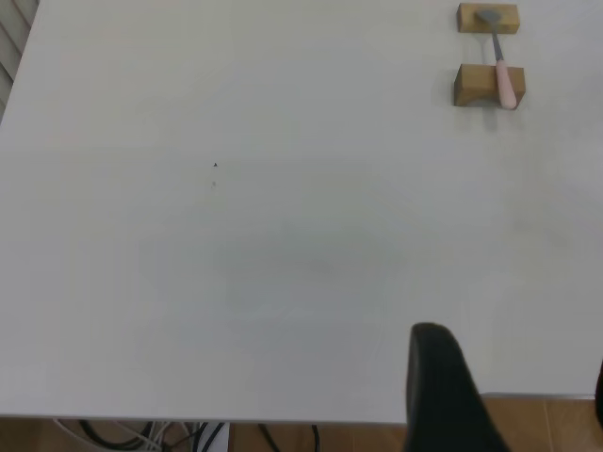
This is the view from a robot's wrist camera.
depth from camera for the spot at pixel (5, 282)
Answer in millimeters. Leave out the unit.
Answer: 497
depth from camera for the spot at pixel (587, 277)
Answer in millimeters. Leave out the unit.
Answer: 493
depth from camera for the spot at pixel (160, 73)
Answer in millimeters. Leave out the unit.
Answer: 596
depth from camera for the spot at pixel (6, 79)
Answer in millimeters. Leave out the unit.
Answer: 635
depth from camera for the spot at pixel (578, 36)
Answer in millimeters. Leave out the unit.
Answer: 613
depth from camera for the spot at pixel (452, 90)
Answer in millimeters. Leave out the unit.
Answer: 583
